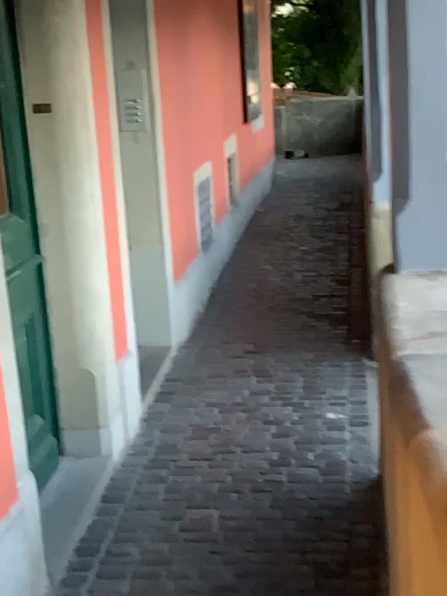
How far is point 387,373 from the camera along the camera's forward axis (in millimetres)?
2555

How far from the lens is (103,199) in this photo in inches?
176

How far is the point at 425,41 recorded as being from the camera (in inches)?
141

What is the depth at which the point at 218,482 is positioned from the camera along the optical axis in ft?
13.1
